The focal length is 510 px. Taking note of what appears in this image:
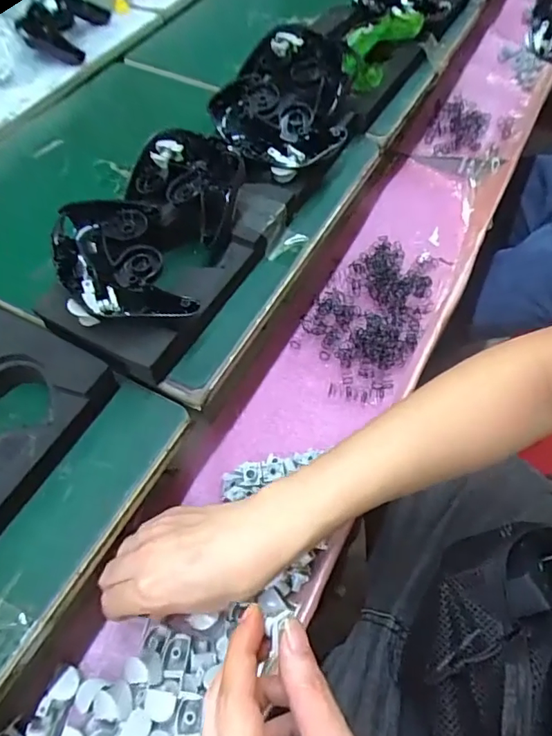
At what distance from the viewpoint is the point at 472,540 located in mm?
465

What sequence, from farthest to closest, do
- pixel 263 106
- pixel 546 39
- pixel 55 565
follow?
pixel 546 39 > pixel 263 106 > pixel 55 565

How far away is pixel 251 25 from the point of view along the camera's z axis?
800mm

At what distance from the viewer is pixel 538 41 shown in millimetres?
661

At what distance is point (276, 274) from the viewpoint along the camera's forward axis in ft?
1.64

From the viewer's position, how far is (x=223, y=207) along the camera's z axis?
0.48 meters

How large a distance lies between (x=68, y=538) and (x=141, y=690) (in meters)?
0.12

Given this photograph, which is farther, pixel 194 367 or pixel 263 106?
pixel 263 106

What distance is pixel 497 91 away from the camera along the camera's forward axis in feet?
2.81

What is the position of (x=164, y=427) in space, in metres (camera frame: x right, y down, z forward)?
(-0.090, 0.048, 0.411)

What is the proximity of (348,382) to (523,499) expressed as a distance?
8.67 inches

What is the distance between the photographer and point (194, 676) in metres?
0.38

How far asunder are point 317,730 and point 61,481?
0.25m

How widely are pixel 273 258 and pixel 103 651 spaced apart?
377 mm

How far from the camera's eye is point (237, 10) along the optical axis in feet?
2.59

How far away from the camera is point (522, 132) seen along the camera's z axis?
2.565 ft

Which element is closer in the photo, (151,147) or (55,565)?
(55,565)

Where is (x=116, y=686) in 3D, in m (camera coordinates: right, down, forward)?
(-0.117, 0.234, 0.374)

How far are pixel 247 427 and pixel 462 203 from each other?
0.44 metres

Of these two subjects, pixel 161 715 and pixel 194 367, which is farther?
pixel 194 367

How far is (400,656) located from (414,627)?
28mm

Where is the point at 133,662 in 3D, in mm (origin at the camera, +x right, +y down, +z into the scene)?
(-107, 221, 381)

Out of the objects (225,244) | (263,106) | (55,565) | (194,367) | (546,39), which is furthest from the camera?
(546,39)
